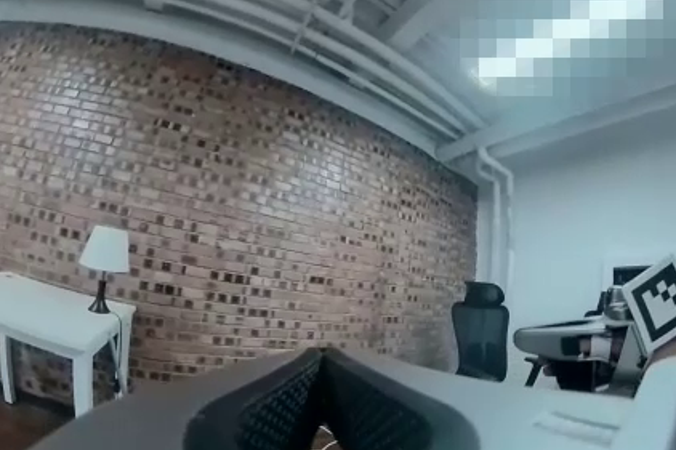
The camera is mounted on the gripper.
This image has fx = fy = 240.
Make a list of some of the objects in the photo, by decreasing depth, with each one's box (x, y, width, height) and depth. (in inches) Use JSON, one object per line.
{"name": "black office chair", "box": [452, 282, 57, 99], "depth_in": 55.4}
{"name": "white table lamp", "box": [80, 226, 50, 88], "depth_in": 30.9}

